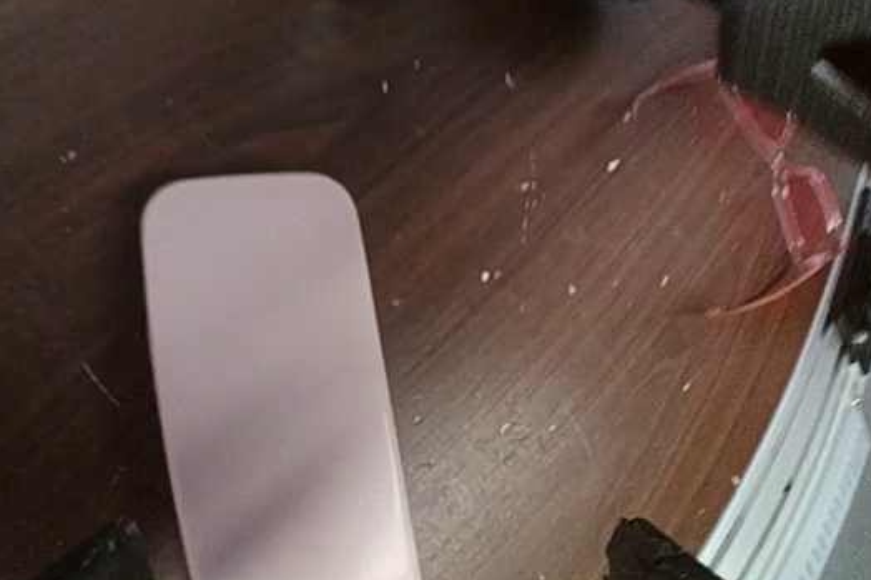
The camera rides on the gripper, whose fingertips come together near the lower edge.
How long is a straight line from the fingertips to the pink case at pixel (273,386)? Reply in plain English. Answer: Measured from the fingertips, the pink case at pixel (273,386) is 0.073 m away.
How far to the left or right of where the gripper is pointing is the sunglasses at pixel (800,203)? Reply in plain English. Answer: The lateral shift required before the jaws line up with the sunglasses at pixel (800,203) is 0.280 m to the right.
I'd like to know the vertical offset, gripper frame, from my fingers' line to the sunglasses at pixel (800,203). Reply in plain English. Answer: For the arm to point straight at the sunglasses at pixel (800,203), its up/down shift in the gripper's own frame is 0.005 m up.
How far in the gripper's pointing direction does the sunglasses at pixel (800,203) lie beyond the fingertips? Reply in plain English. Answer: In the pointing direction, the distance still to close between the jaws and the sunglasses at pixel (800,203) is 0.227 m.
